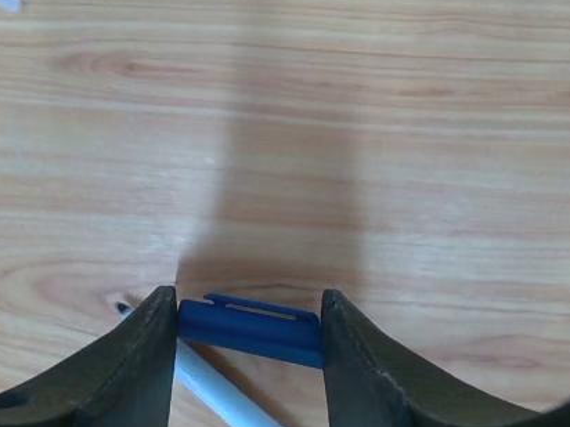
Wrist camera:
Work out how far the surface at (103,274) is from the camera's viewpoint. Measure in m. It's 0.157 meters away.
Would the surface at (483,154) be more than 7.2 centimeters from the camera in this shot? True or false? true
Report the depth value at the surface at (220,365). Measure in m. I'd say 0.161 meters.
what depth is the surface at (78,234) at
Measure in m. 0.155 meters, roughly.
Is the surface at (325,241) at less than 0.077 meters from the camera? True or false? false
